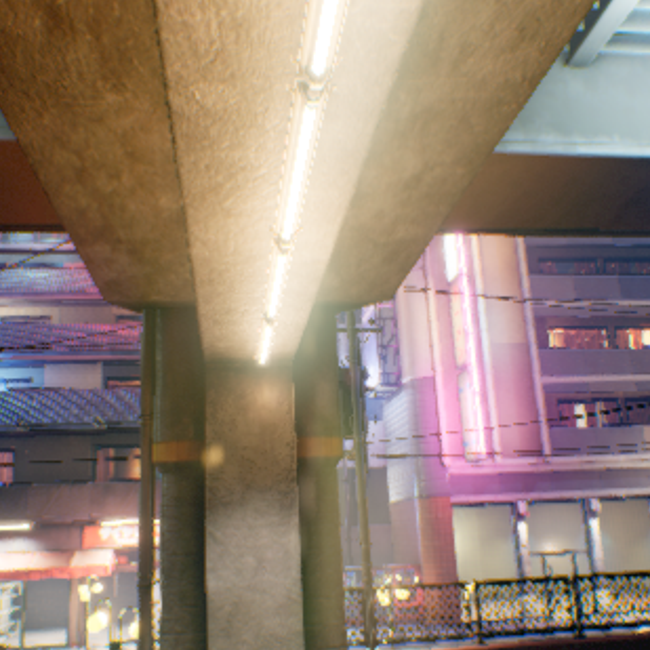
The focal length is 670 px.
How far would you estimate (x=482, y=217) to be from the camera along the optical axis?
10005 millimetres

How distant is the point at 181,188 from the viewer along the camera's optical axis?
5751 millimetres

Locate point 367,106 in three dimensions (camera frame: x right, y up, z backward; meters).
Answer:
(0.29, 1.51, -4.81)

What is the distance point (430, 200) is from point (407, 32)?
3520 mm

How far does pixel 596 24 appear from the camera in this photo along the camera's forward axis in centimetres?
811

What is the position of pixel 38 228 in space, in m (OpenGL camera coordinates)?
(-5.44, 1.80, -12.84)

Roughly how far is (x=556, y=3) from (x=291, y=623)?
918cm

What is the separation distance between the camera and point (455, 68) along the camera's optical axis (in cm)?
545

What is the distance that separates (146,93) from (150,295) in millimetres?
4802

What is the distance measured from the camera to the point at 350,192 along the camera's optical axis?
598 centimetres

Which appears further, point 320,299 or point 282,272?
point 320,299

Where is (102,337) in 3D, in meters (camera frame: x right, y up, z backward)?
(-8.85, -0.58, -26.55)

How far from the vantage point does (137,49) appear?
5044mm

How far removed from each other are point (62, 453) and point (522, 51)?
22.5m

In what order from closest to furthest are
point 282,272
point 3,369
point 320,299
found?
point 282,272 < point 320,299 < point 3,369

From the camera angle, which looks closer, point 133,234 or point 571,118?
point 133,234

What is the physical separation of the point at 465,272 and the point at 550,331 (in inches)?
259

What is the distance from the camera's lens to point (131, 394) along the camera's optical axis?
24.3 metres

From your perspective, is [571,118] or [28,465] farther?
[28,465]

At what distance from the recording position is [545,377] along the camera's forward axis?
87.1 feet

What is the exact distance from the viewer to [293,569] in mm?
10674

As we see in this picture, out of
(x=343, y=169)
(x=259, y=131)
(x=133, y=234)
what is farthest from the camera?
(x=133, y=234)

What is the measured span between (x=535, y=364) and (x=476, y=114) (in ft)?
71.7
